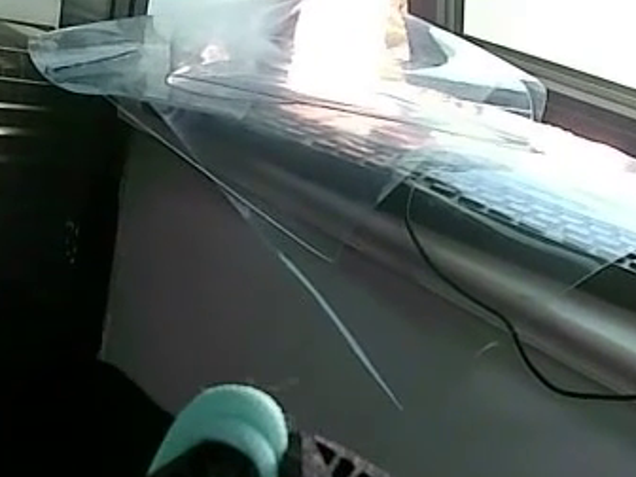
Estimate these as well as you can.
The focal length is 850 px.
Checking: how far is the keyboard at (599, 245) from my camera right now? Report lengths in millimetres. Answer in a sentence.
The distance from the camera to the keyboard at (599, 245) is 500 mm.

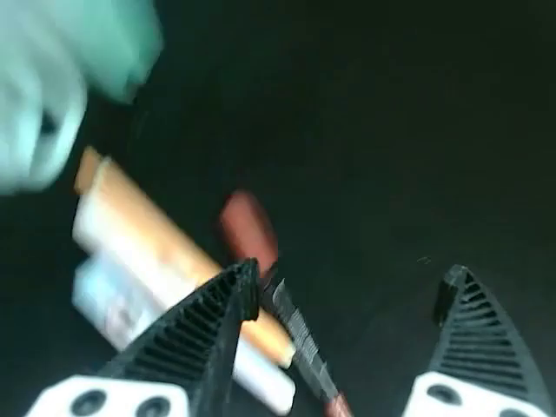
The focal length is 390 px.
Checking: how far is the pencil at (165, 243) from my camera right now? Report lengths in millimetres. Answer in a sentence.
The distance from the camera to the pencil at (165, 243) is 209 mm.

